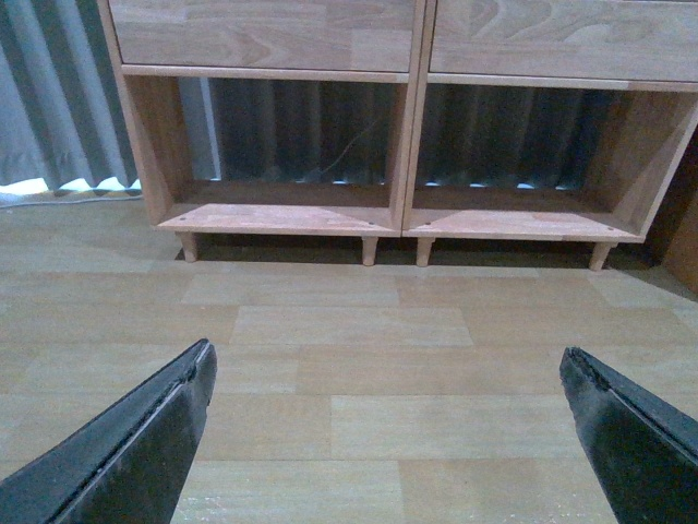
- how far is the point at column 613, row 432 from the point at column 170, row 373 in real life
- 3.4 in
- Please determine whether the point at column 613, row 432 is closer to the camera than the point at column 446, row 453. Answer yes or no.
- Yes
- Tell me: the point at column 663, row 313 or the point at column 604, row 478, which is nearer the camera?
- The point at column 604, row 478
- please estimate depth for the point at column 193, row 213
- 44.4 in
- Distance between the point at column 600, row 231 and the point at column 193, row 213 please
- 41.4 in
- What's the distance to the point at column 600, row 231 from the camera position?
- 43.7 in
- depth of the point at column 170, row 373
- 3.4 in
